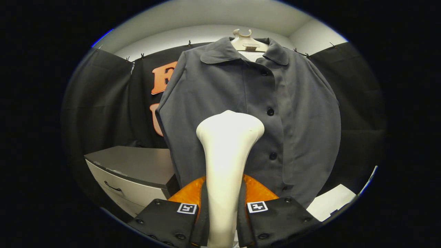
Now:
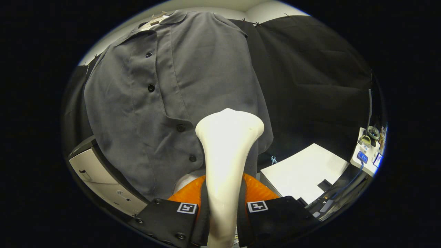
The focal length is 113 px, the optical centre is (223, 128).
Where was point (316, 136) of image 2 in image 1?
[342, 175]
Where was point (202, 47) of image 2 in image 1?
[314, 116]
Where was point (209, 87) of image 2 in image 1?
[313, 157]
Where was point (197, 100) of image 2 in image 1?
[304, 167]
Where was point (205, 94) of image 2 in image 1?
[309, 163]
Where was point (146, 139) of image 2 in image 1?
hidden
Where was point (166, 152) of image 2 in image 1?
hidden
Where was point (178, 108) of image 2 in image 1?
[291, 173]
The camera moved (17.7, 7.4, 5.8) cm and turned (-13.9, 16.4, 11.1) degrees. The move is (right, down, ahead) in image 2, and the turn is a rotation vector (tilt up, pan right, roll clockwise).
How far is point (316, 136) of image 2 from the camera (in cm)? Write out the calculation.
Match in image 1: (342, 175)
Lens distortion: too large to triangulate
Estimated depth ≈ 74.8 cm
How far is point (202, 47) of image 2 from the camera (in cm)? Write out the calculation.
Match in image 1: (314, 116)
Lens distortion: too large to triangulate
Estimated depth ≈ 17.0 cm
